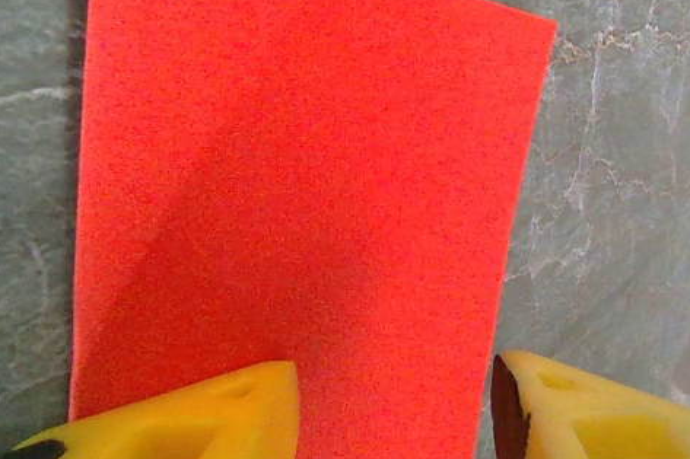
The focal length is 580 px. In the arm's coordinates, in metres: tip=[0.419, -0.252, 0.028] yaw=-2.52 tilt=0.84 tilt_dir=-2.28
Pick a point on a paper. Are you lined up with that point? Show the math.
Paper: at (304, 184)
Going straight down, the gripper lands at: (338, 353)
Offset right in the image ≈ -0.006 m
Offset up in the image ≈ 0.033 m
Image right, in the arm's axes = (cos(yaw), sin(yaw)) = (cos(-2.52), sin(-2.52)) = (-0.813, -0.582)
Image up, in the arm's axes = (-sin(yaw), cos(yaw)) = (0.582, -0.813)
Move = offset right · image right + offset up · image up = -0.006 · (-0.813, -0.582) + 0.033 · (0.582, -0.813) = (0.024, -0.023) m
Goal = tip + move = (0.419, -0.252) + (0.024, -0.023) = (0.443, -0.275) m
Length of the move = √(0.024² + (-0.023)²) = 0.033 m
Lined up (within 0.02 m)? 0.033 ≥ 0.02, so no
